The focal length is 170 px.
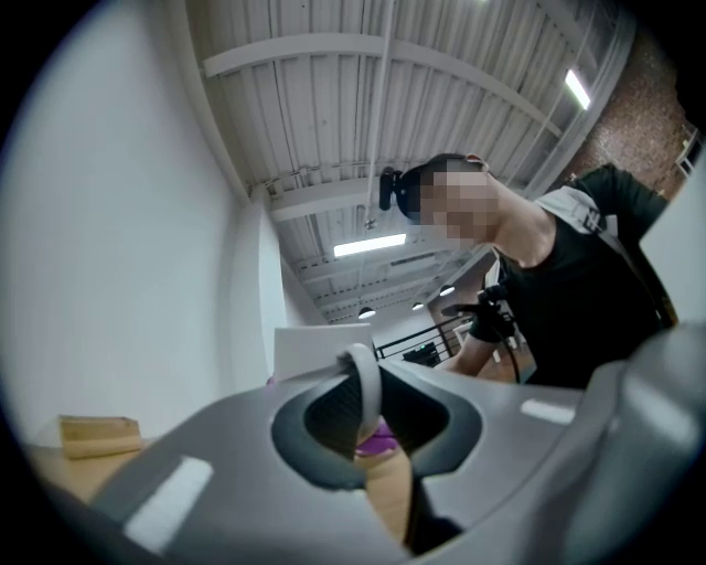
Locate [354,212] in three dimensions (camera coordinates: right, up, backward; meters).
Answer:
(-0.096, 1.014, -2.397)

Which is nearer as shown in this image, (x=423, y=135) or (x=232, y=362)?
(x=232, y=362)

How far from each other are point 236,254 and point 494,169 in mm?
3980

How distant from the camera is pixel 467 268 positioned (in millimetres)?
4464

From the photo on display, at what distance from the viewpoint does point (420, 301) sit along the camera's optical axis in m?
5.019

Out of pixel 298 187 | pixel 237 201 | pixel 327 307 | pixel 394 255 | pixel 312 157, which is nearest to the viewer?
pixel 237 201

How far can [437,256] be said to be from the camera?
13.425 feet

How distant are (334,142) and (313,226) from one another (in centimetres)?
123.2

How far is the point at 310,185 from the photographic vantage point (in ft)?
5.925

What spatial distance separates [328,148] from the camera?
1.470 metres

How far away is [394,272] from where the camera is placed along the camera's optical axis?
4145 millimetres

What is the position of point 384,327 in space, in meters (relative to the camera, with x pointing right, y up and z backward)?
(0.668, -1.357, -4.616)

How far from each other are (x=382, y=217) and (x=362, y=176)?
89.7 centimetres

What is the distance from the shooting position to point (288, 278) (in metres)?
2.642

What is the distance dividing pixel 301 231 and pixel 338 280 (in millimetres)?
1712

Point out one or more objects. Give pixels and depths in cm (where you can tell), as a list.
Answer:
- lit strip light [368, 244]: 230.0 cm
- ribbed white ceiling [442, 76]

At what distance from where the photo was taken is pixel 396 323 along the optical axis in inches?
184.58

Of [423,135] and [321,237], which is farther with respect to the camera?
[321,237]
